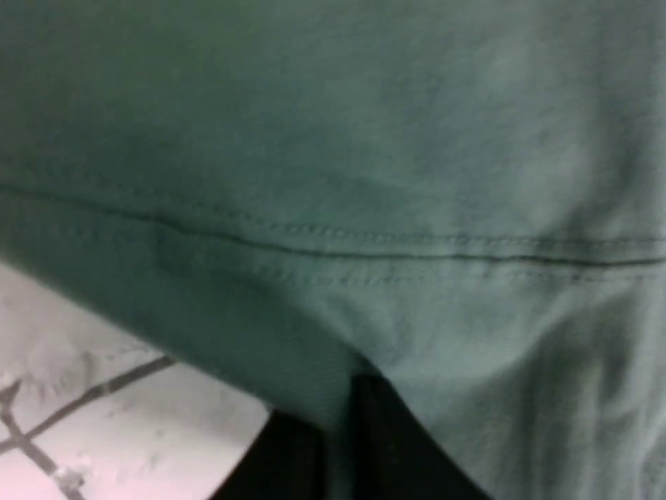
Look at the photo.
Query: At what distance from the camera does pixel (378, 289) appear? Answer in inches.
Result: 4.3 in or so.
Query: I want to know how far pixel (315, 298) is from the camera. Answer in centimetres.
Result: Depth: 10.5 cm.
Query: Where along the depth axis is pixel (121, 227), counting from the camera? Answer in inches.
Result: 3.8 in from the camera.
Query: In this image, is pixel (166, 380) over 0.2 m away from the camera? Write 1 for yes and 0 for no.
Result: 0
